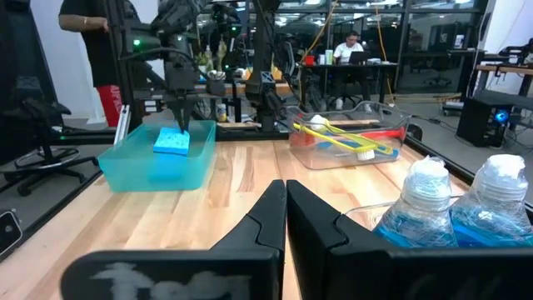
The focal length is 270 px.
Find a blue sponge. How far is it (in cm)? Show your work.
Pixel: (172, 141)
Opposite edges: (157, 139), (189, 142)
Size in the image = sqrt((189 - 157)**2 + (142 - 139)**2) = 32 px
Physical size ~ 6.7 cm
Distance = focal length * physical size / size in the image = 270 * 6.7 / 32 = 56.5 cm
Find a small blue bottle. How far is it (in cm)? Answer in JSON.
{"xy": [413, 226], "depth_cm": 19.0}
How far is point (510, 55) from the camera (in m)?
3.202
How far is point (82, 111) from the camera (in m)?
3.821
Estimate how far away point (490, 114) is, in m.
2.767
